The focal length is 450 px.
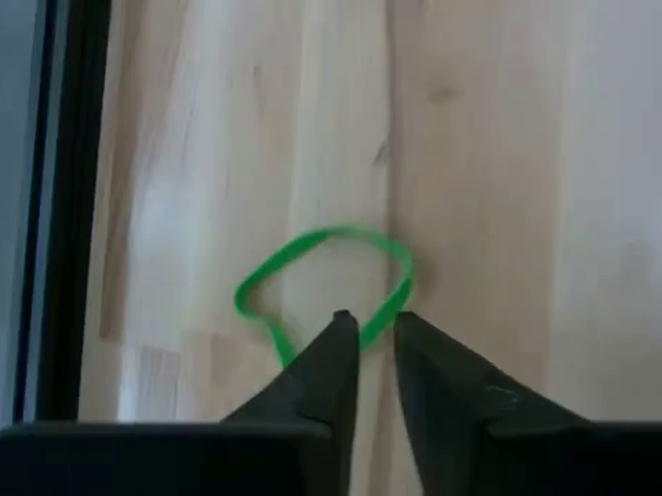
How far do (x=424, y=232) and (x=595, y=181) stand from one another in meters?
0.050

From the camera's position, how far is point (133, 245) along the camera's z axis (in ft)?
0.610

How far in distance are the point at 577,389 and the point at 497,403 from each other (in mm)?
80

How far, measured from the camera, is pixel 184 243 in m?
0.177

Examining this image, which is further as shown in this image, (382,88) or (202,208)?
(202,208)

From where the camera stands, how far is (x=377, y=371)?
14.6 centimetres

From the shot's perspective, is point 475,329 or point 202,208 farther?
point 202,208

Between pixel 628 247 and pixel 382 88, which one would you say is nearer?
pixel 628 247

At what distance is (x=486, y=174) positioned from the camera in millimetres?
136

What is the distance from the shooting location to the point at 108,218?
0.192 metres

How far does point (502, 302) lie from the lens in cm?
13.3

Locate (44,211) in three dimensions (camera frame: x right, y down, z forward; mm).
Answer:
(-116, -15, 181)

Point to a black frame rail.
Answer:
[64, 207]

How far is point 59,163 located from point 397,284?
0.145 metres

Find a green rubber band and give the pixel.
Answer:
[326, 281]

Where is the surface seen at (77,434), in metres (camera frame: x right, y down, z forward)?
(-0.020, 0.015, 0.035)

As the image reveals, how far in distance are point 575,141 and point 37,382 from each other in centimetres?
21.3

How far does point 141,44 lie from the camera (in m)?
0.189

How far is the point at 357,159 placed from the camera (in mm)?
152
